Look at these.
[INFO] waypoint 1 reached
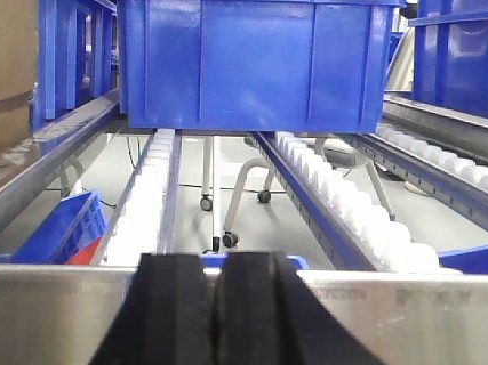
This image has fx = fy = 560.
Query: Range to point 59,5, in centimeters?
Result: 66.2 centimetres
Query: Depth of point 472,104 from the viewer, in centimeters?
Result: 91.5 centimetres
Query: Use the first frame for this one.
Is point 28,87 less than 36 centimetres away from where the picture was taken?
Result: nope
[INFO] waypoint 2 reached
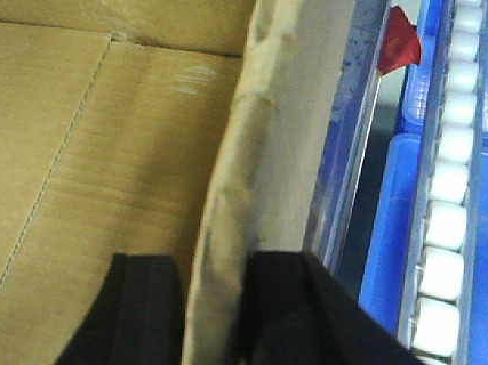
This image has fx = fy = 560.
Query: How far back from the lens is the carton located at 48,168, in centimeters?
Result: 32.9 centimetres
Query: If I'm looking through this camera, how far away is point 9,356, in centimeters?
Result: 28.4 centimetres
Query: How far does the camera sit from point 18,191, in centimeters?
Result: 32.4 centimetres
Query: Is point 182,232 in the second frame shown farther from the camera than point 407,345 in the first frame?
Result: yep
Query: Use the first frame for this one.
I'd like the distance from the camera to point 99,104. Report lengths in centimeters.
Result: 75.6 centimetres
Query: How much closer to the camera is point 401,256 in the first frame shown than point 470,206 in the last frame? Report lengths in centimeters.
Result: 7.8 centimetres
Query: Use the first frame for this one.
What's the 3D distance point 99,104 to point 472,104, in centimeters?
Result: 57.9 centimetres
